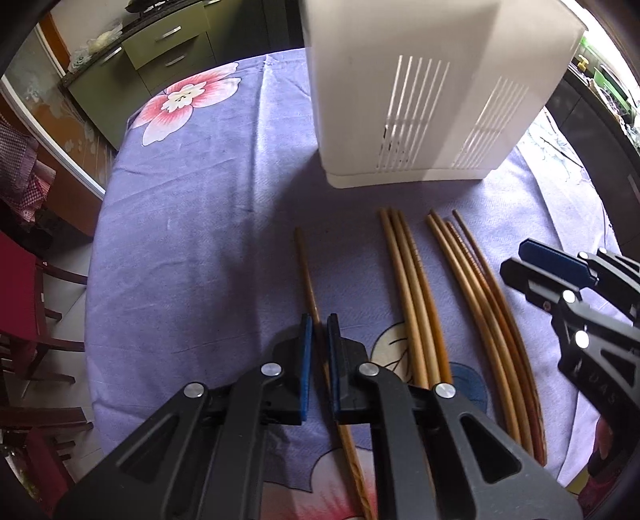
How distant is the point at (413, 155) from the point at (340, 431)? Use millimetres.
162

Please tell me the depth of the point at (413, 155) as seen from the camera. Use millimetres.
127

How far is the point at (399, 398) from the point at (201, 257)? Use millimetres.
140

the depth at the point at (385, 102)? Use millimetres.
90

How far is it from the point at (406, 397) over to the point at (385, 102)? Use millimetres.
115

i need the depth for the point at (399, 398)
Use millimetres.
61

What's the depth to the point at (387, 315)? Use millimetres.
132

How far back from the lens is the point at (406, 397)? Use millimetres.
61

